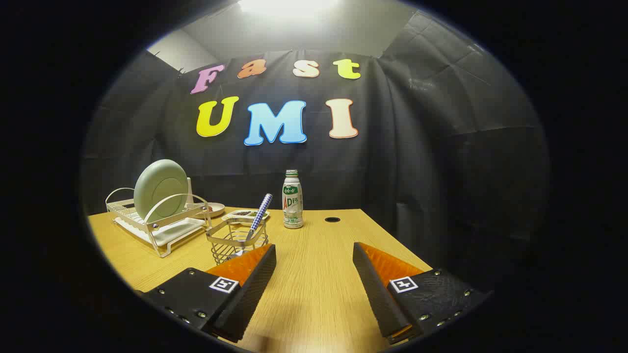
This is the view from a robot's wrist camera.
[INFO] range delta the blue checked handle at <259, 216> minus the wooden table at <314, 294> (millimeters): 76
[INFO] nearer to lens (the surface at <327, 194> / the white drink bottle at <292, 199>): white drink bottle at <292, 199>
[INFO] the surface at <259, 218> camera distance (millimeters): 241
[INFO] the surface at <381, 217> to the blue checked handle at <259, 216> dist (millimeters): 748
